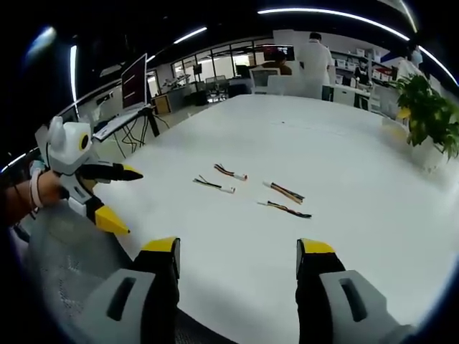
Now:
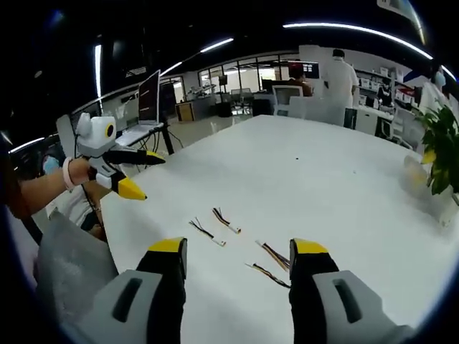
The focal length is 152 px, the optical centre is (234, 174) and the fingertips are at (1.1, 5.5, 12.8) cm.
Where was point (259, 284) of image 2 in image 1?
[274, 219]
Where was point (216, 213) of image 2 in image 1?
[218, 167]
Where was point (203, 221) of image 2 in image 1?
[207, 176]
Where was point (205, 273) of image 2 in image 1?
[220, 220]
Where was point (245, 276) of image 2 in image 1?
[259, 214]
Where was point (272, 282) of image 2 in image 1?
[289, 215]
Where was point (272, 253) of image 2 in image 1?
[283, 190]
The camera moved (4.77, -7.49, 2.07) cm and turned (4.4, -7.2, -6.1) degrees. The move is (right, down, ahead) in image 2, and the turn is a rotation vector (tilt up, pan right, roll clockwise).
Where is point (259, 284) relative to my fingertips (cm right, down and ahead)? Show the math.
In image 1: (274, 219)
Lens distortion: too large to triangulate
Depth: about 18.5 cm
Right of the camera: about 3.7 cm
Down from the camera: about 16.9 cm
Offset = (right, down, depth) - fingertips = (3.7, 16.9, 18.5) - (1.1, 5.5, 12.8) = (2.6, 11.4, 5.7) cm
Between the fingers? no
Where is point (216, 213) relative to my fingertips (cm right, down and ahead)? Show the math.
In image 1: (218, 167)
Lens distortion: small
Without the rotation = (218, 167) rotated by (-4.4, 7.2, 6.1) degrees = (237, 178)
Disparity in y = 178 - 213 = -35 px
Pixels from centre = 178 - 174 = 4 px
Depth = (focal length * move down - pixels from centre * move ahead) / disparity = (152 * (-7.49) - 4 * 2.07) / (-35) = (-1138.48 - 8.28) / (-35) = -1146.76 / (-35) = 32.8 cm
Right of the camera: about -4.2 cm
Down from the camera: about 8.7 cm
Offset = (right, down, depth) - fingertips = (-4.2, 8.7, 32.8) - (1.1, 5.5, 12.8) = (-5.3, 3.2, 20.0) cm
Between the fingers? no
